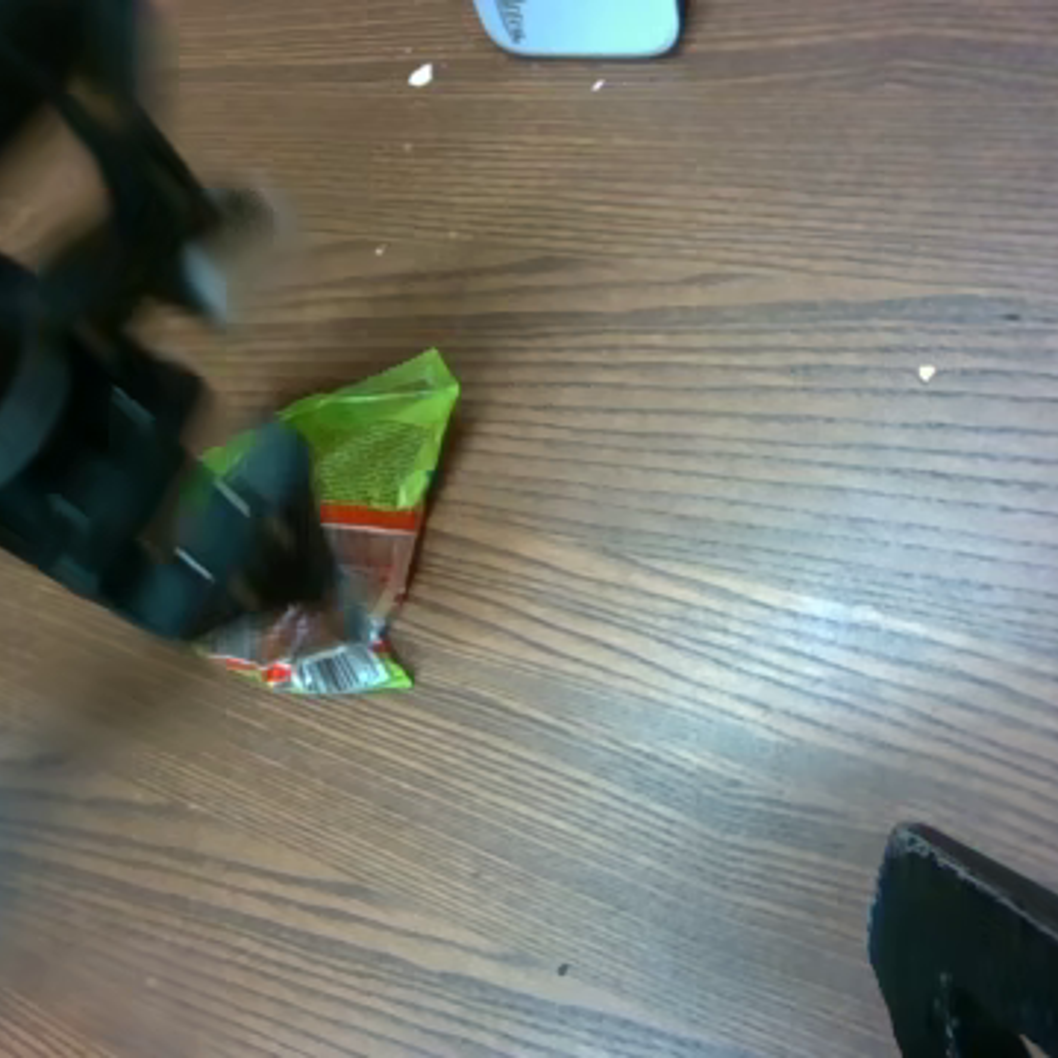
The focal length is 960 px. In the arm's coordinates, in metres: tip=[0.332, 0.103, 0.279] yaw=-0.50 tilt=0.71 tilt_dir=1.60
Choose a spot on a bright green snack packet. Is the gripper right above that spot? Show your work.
Bright green snack packet: at (307, 648)
Spot straight below the gripper: (719, 739)
Offset right in the picture ~ -0.163 m
Offset up in the picture ~ 0.035 m
Picture right, in the arm's axes = (cos(yaw), sin(yaw)) = (cos(-0.50), sin(-0.50)) = (0.878, -0.479)
Picture up, in the arm's axes = (-sin(yaw), cos(yaw)) = (0.479, 0.878)
Move = offset right * picture right + offset up * picture up = -0.163 * (0.878, -0.479) + 0.035 * (0.479, 0.878) = (-0.126, 0.109) m
Target = tip + move = (0.332, 0.103) + (-0.126, 0.109) = (0.206, 0.212) m
Length of the move = sqrt((-0.126)**2 + 0.109**2) = 0.167 m
Lined up (within 0.02 m)? 0.167 >= 0.02, so no
